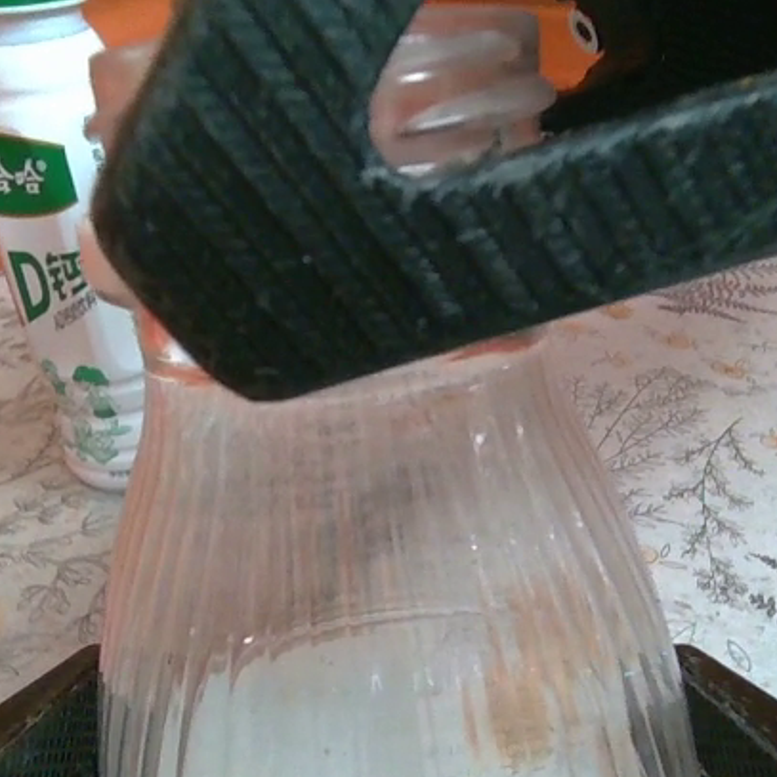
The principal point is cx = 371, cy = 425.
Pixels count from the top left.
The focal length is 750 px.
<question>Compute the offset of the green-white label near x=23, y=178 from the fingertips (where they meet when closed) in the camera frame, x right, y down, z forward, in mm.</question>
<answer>(-114, -113, 144)</answer>
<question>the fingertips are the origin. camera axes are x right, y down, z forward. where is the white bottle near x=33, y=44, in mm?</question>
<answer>(-104, -149, 129)</answer>
